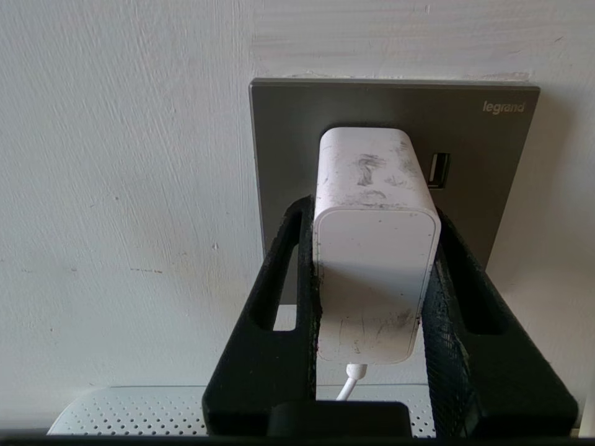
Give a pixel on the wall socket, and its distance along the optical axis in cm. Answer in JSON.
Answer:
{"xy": [477, 143], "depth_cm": 13.1}

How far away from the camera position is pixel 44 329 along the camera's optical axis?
0.20 meters

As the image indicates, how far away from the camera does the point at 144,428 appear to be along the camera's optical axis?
0.658 feet

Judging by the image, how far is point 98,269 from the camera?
175 mm

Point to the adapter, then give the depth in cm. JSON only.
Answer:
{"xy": [374, 248], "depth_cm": 9.7}

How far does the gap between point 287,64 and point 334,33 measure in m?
0.02

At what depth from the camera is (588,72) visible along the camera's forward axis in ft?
0.41

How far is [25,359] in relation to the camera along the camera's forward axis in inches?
8.16

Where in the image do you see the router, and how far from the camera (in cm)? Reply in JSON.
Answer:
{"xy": [131, 409], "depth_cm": 20.8}

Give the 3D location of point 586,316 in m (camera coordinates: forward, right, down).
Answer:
(0.184, 0.141, 0.046)

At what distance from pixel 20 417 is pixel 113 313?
106 mm

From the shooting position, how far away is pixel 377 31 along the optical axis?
121 millimetres

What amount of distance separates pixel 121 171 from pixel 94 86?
3.0cm

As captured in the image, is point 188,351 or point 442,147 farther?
point 188,351

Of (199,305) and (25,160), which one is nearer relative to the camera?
(25,160)

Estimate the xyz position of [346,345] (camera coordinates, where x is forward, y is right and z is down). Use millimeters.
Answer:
(115, 14, 35)

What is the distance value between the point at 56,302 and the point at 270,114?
0.13 meters

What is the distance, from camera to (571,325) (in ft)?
0.62

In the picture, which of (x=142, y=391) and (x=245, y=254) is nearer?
(x=245, y=254)

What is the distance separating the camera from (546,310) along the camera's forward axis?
0.18 meters
